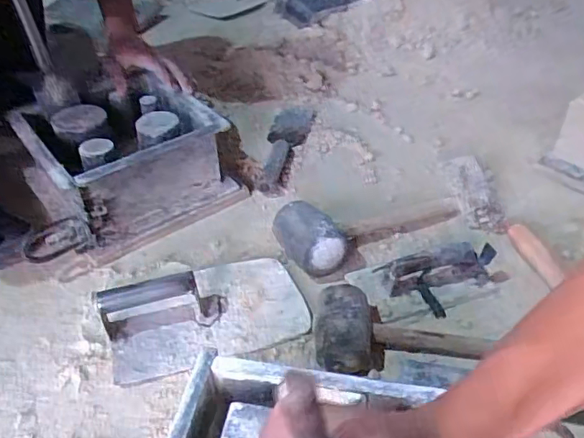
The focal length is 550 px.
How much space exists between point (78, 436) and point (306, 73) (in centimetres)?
80.5

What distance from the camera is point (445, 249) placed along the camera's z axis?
26.77 inches

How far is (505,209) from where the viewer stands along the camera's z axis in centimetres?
84.0

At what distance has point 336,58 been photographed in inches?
48.23

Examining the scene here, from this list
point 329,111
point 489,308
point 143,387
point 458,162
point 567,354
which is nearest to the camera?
point 567,354

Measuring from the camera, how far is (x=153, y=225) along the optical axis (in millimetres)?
754

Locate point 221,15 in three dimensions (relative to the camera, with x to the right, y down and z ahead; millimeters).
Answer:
(-171, -496, 1351)

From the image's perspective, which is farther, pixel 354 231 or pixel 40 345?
pixel 354 231

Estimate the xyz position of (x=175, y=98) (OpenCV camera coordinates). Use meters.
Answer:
(-0.169, -0.175, 0.807)

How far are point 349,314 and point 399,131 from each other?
1.673 feet

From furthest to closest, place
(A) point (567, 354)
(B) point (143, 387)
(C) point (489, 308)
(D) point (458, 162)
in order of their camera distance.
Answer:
(D) point (458, 162)
(C) point (489, 308)
(B) point (143, 387)
(A) point (567, 354)

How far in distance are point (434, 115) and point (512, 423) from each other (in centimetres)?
84.1

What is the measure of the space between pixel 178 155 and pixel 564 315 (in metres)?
0.58

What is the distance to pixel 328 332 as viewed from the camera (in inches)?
22.55

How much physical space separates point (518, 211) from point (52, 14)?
110.2 cm

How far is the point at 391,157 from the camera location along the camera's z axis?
0.94 m

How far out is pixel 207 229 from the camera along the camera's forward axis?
0.78 m

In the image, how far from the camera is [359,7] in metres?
1.31

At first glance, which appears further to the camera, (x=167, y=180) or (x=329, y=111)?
(x=329, y=111)

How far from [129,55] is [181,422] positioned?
57.0 centimetres

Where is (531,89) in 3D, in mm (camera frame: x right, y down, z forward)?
(501, -270, 1165)

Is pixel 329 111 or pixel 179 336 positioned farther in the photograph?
pixel 329 111

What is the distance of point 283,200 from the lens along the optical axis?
833mm
